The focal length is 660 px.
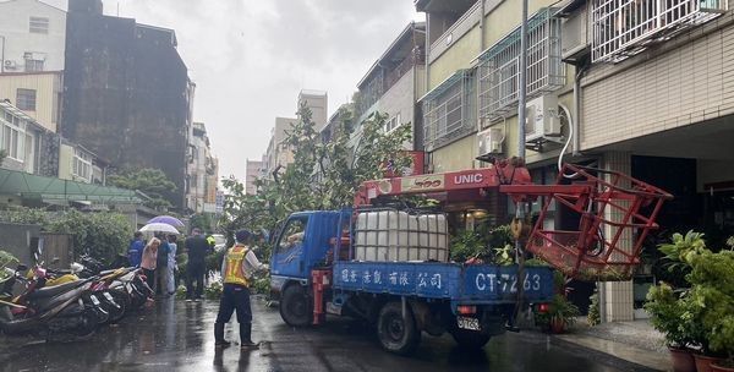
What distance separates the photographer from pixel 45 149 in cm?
3045

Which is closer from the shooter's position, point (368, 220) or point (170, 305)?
point (368, 220)

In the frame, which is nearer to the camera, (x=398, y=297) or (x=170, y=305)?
(x=398, y=297)

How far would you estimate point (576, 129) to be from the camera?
12.3 metres

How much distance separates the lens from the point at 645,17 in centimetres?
1026

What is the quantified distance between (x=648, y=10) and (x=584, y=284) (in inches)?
228

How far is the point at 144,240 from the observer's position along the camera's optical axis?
18.9 metres

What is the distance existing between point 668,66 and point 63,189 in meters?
19.8

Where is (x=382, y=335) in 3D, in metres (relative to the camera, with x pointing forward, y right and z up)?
(9.71, 0.23, -2.22)

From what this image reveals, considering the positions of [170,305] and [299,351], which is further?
[170,305]

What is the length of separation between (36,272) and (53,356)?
2003 millimetres

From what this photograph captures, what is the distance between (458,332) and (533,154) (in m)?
5.42

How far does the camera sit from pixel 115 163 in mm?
48219

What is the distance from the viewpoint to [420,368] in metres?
8.45

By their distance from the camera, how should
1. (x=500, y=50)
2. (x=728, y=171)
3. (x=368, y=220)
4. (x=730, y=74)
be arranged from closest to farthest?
1. (x=730, y=74)
2. (x=368, y=220)
3. (x=728, y=171)
4. (x=500, y=50)

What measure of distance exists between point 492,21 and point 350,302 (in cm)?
901

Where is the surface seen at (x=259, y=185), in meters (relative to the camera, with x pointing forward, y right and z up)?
(17.28, -2.82, 0.02)

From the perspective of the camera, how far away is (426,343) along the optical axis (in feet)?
34.4

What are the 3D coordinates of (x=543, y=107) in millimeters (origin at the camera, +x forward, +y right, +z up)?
(12891, 3472, 1550)

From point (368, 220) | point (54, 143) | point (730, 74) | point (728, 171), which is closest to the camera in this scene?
point (730, 74)

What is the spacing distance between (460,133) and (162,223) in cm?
855

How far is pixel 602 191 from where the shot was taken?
9586 mm

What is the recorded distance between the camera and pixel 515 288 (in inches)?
350
